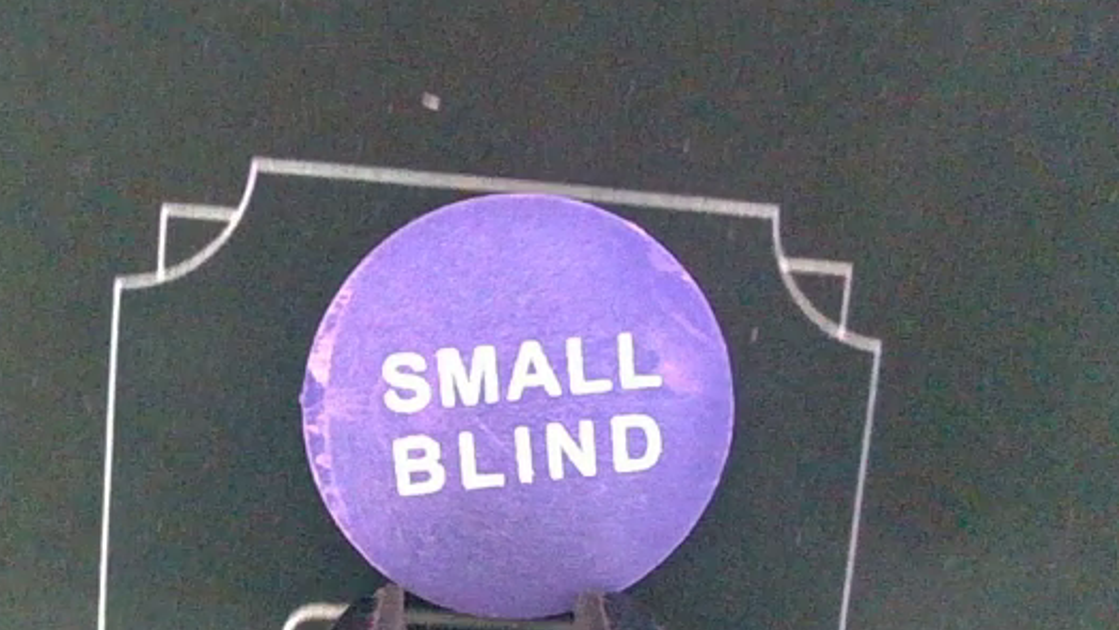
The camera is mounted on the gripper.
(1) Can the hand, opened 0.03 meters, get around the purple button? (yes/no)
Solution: no
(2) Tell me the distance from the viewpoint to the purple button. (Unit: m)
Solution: Estimated at 0.09 meters.
